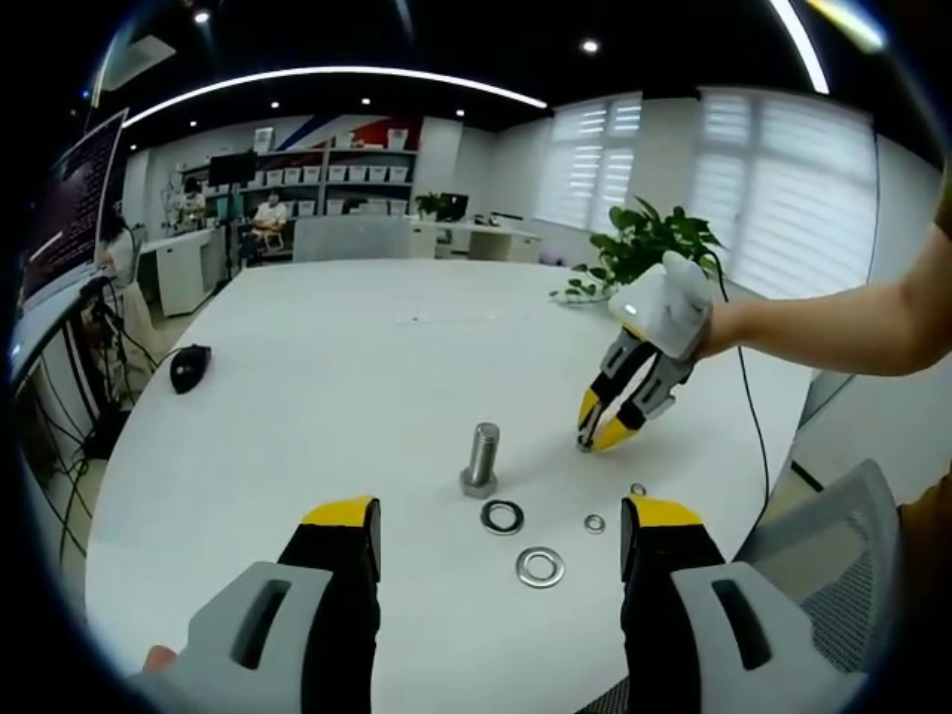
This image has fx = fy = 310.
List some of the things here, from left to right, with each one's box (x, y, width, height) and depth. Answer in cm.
1. white desk: [86, 260, 725, 454]; 35.4 cm
2. white storage bin: [283, 168, 19, 16]; 370.3 cm
3. white storage bin: [329, 165, 18, 16]; 403.8 cm
4. silver metal bolt: [460, 422, 40, 76]; 24.9 cm
5. metal flat washer: [516, 546, 49, 43]; 19.2 cm
6. white window blind: [536, 95, 105, 137]; 309.2 cm
7. green potted plant: [550, 196, 171, 107]; 78.3 cm
8. metal flat washer: [585, 513, 20, 21]; 23.9 cm

